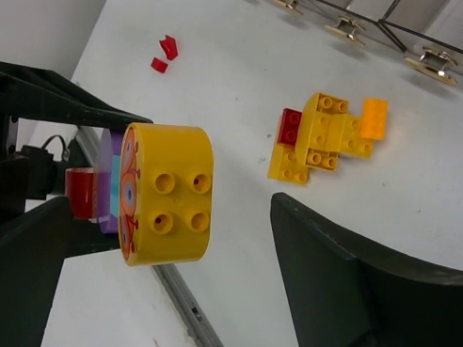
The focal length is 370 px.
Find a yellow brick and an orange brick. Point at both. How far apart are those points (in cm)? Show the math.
Yellow brick: at (168, 194), depth ≈ 15.1 cm
Orange brick: at (375, 118), depth ≈ 28.9 cm
Difference in the image plane ≈ 16.2 cm
Depth difference = 28.9 - 15.1 = 13.8 cm
Straight-line distance = sqrt(difference in the image plane^2 + depth difference^2) = sqrt(16.2^2 + 13.8^2) = 21.3 cm
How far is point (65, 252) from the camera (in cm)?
14.3
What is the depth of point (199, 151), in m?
0.16
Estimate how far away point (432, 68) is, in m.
0.26
